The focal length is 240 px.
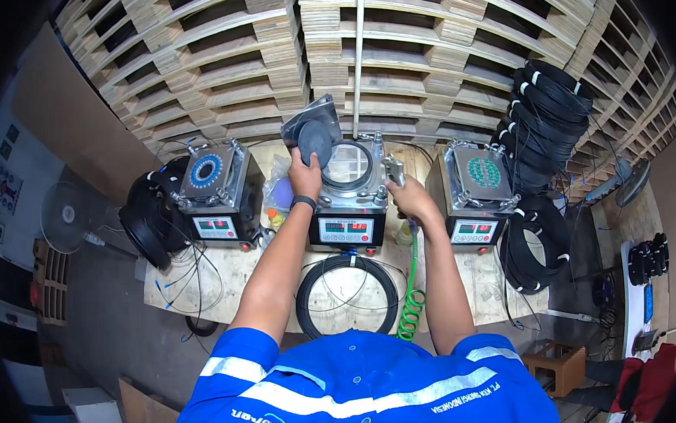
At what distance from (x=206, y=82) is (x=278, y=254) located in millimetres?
871

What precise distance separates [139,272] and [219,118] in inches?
66.60

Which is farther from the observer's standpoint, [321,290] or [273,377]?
[321,290]

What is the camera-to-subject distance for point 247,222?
86.7 cm

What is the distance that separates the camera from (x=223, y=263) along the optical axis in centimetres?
81.8

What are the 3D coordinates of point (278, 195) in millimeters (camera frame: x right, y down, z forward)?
(-212, -56, 832)

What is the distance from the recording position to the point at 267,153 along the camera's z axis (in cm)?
100.1

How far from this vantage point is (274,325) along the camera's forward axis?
290 mm

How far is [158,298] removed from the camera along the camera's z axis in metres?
0.777

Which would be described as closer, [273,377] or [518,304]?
[273,377]

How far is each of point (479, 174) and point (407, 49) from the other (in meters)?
0.589

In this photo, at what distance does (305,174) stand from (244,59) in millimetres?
656

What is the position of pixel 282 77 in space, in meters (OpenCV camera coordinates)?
(-0.215, -0.525, 0.814)

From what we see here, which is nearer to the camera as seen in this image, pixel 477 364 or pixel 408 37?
pixel 477 364

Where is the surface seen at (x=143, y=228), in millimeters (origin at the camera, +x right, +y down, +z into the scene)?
(-664, 48, 612)

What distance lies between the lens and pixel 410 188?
450 millimetres

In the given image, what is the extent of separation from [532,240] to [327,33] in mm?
1124

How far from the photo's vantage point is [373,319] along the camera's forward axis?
2.334 ft

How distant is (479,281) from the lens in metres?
0.731

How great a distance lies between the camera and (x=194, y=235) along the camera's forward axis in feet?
2.419

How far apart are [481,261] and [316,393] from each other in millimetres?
778
